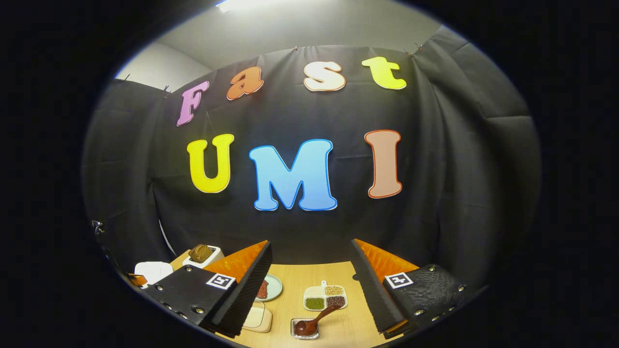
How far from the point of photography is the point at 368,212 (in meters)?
0.566

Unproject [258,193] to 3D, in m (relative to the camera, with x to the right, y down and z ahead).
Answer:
(-0.205, 0.071, 0.599)

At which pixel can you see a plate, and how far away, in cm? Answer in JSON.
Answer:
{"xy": [273, 285], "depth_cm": 47.2}

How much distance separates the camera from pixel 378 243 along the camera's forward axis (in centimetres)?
58.0

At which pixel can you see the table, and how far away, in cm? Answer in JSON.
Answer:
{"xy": [289, 275], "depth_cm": 54.6}

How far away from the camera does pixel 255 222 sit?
0.611 meters

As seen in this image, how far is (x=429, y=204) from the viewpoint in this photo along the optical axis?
1.672ft

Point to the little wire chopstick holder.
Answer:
(314, 334)

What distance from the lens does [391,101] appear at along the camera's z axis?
20.91 inches

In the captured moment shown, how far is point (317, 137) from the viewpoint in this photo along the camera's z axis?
1.864 feet

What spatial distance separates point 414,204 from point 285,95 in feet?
2.489

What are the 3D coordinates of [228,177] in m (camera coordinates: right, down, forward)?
(-0.353, -0.002, 0.610)

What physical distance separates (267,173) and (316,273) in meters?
0.525

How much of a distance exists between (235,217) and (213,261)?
0.824 ft

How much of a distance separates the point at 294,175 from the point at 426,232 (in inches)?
25.59

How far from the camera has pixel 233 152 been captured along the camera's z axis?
23.83 inches

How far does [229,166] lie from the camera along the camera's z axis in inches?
23.96
